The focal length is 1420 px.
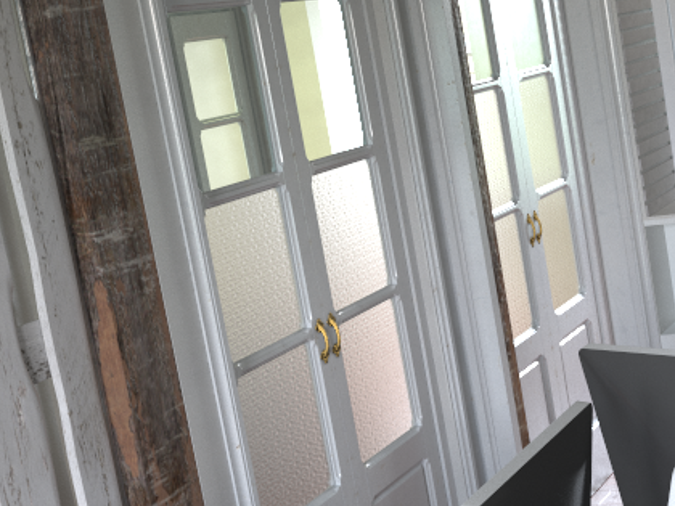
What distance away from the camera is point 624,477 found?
260 cm

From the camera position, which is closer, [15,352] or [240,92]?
[15,352]

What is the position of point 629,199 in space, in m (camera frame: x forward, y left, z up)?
(4.03, -0.84, 0.15)

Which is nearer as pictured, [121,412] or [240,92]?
[121,412]

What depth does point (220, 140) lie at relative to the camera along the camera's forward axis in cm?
346

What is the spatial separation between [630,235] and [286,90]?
1.09 metres

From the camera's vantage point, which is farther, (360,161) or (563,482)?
(360,161)

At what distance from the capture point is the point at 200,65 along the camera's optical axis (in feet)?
11.2

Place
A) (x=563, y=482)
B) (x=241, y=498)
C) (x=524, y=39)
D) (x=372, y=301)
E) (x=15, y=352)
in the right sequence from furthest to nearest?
1. (x=524, y=39)
2. (x=372, y=301)
3. (x=241, y=498)
4. (x=15, y=352)
5. (x=563, y=482)

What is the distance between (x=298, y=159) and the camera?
3731mm

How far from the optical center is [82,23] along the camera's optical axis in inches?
117

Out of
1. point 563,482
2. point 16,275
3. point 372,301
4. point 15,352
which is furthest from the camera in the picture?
point 16,275

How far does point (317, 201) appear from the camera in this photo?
3829mm

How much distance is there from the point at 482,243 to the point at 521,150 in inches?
34.1

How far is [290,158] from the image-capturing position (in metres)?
3.70

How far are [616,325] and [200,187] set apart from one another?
1.43 m

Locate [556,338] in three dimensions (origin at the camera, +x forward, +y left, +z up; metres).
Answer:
(5.21, -0.81, -0.31)

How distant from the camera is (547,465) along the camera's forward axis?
201 cm

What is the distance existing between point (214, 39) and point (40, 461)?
3.85 ft

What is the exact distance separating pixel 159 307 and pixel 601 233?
5.05 ft

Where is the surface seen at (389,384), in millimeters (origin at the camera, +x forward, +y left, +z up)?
(4093, -151, -379)

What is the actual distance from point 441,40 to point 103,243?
1.61 m

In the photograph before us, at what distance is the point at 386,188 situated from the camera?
13.6 feet
